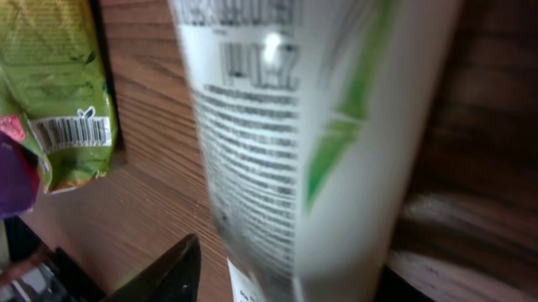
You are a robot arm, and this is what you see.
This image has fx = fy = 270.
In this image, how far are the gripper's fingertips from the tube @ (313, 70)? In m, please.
0.07
